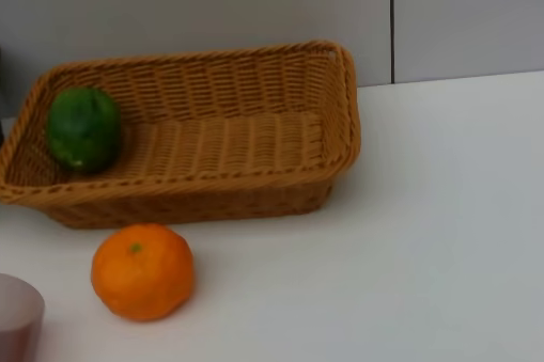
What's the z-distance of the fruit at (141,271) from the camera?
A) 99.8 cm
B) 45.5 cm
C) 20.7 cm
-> B
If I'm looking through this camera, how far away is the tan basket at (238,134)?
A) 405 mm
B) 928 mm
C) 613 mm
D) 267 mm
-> C
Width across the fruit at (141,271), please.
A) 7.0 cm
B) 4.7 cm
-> A
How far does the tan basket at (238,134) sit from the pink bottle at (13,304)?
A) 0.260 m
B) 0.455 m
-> A
